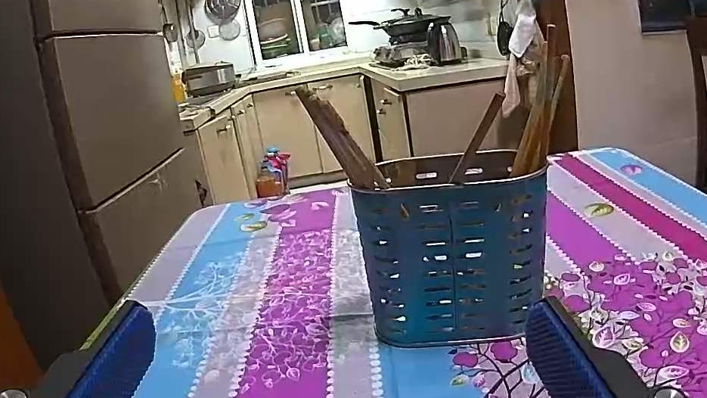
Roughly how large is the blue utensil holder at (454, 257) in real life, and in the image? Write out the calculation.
True size ≈ 16.0 cm
Edges: (446, 155), (464, 343)
Size in pixels = sqrt((464 - 446)^2 + (343 - 155)^2) = 189 px
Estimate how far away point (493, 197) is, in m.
0.316
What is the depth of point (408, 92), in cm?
176.6
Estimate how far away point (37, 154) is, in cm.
81.1
